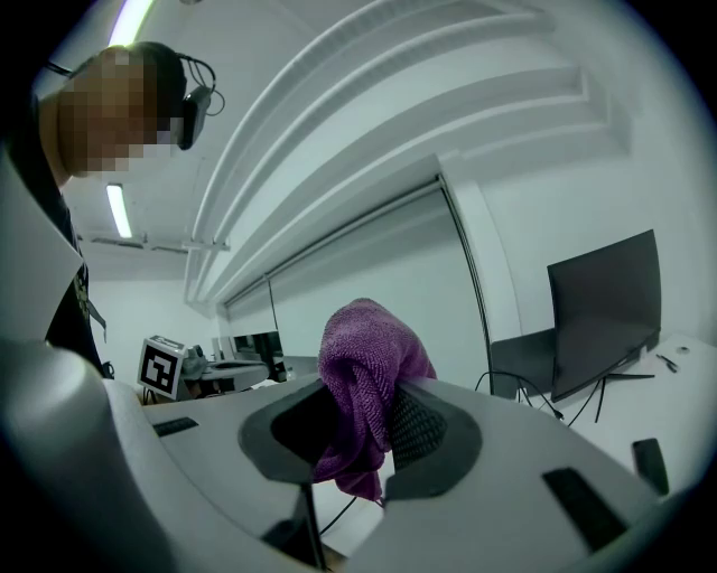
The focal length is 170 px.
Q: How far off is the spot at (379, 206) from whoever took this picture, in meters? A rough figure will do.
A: Around 0.96 m.
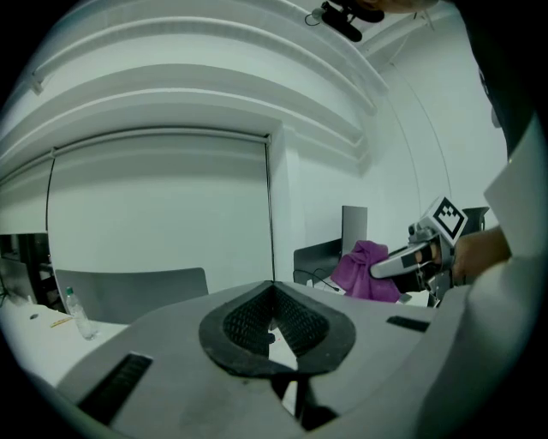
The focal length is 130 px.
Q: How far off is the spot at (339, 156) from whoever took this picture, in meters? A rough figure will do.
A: Around 1.02 m.
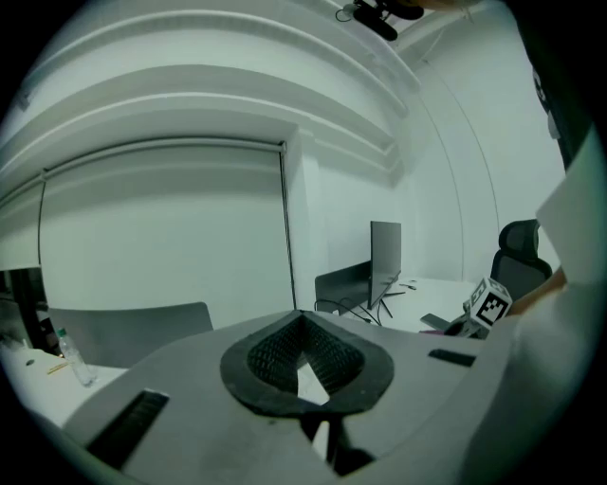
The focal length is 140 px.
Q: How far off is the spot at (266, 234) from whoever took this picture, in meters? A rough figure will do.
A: Around 0.78 m.
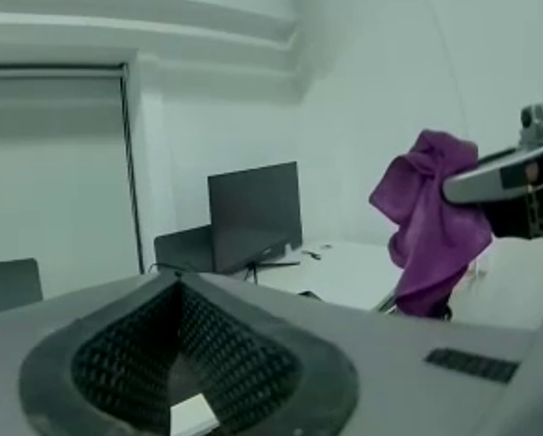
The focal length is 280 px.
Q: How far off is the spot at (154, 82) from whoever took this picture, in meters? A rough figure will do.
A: Around 0.99 m.
